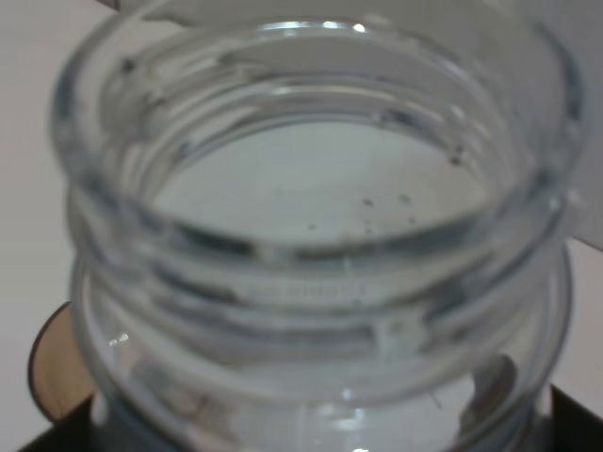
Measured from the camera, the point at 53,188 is 41.9 cm away.
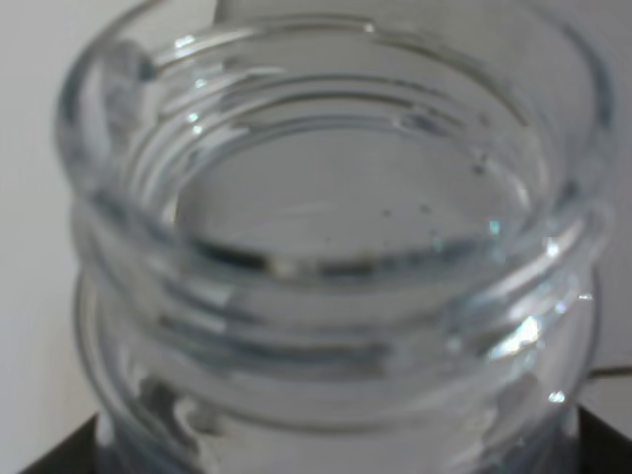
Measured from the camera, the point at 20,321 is 27.4 cm away.
